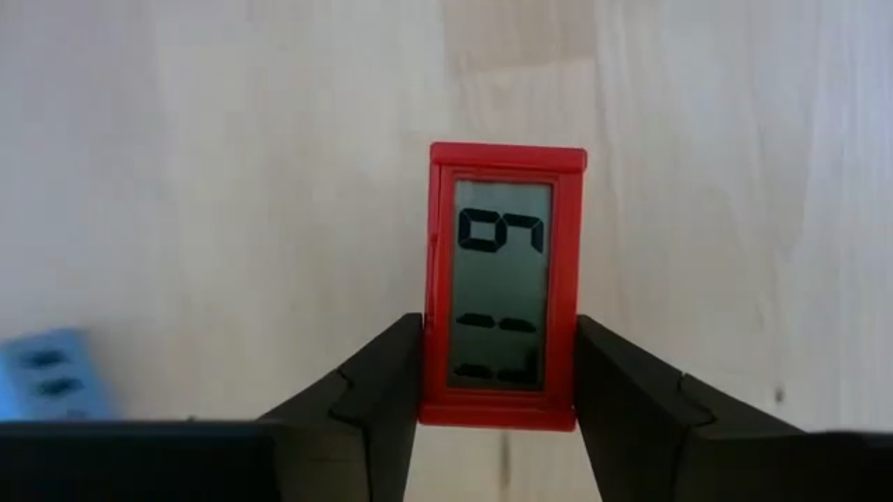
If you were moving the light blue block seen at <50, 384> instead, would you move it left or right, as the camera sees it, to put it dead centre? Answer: right
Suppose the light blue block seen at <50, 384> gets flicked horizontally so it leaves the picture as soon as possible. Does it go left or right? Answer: left
